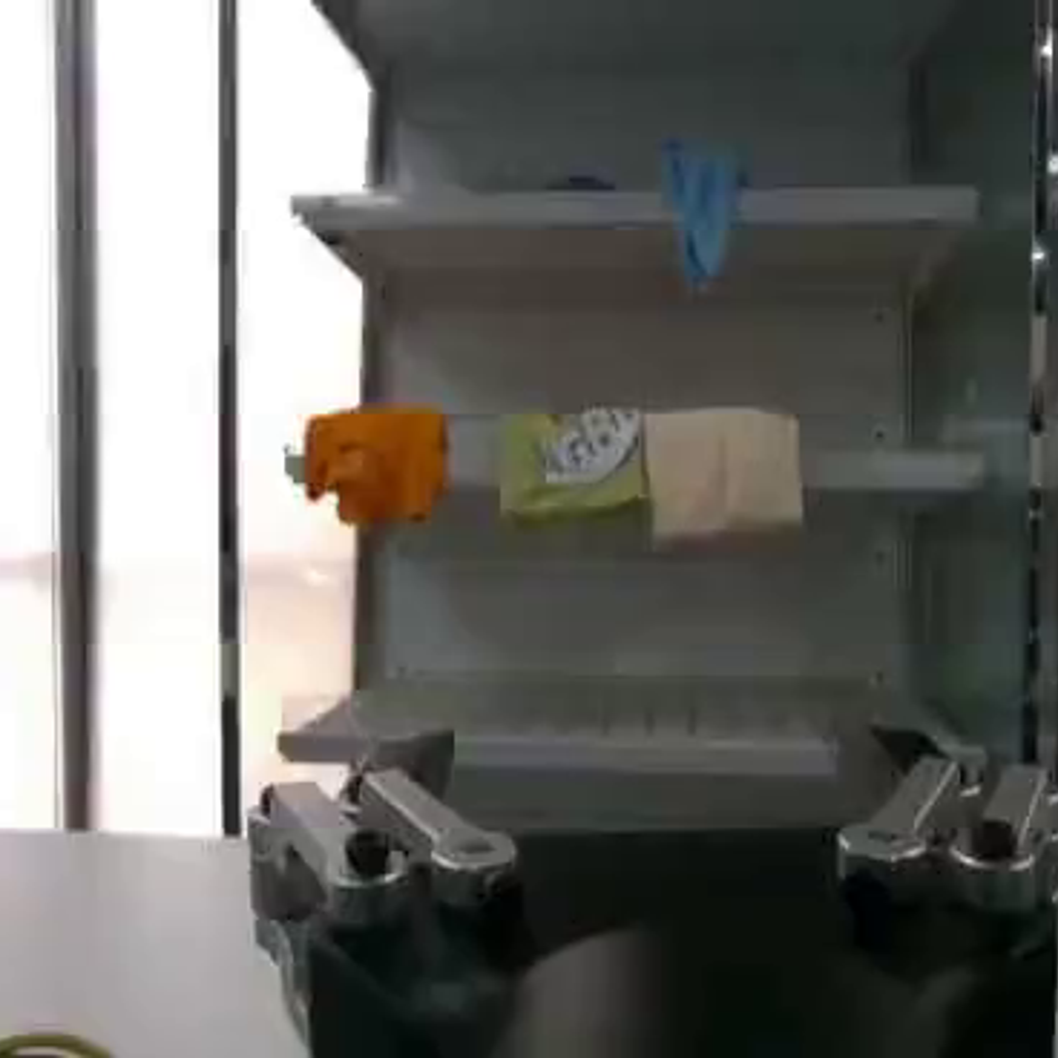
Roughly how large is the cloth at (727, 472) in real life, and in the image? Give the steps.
True span: about 18.6 cm
Edges: (647, 478), (796, 467)
Span in pixels = sqrt((796 - 647)^2 + (478 - 467)^2) = 149 px
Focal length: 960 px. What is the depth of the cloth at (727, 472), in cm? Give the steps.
Depth = focal length * true span / span in pixels = 960 * 18.6 / 149 = 119.8 cm
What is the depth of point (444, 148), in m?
1.630
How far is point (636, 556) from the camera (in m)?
1.563
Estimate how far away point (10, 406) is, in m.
1.932
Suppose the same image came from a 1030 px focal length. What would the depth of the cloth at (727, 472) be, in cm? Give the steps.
Depth = focal length * true span / span in pixels = 1030 * 18.6 / 149 = 128.6 cm
